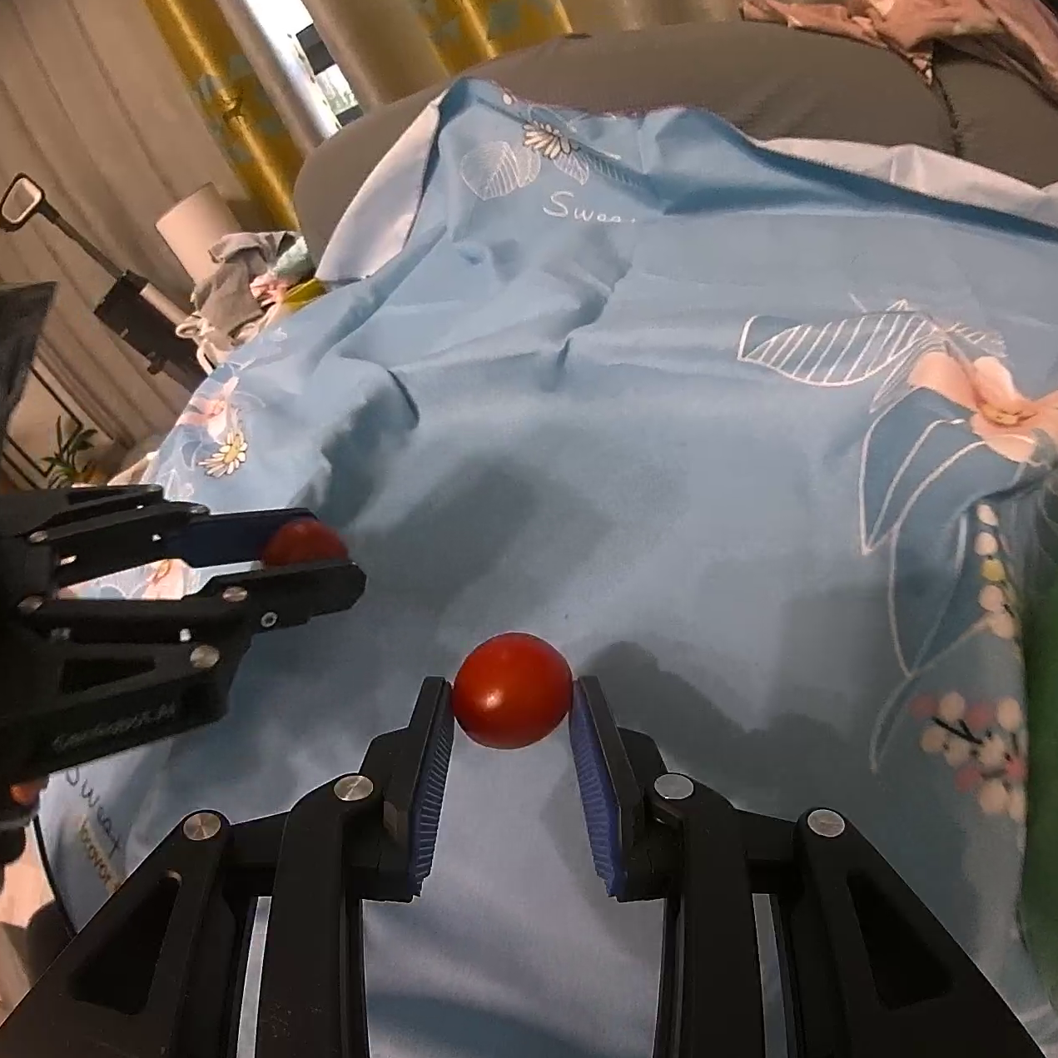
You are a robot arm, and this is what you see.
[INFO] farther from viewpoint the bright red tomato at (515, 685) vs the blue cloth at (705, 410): blue cloth
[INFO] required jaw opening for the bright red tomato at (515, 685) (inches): 1.1
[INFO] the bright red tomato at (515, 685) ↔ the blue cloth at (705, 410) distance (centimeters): 15.5
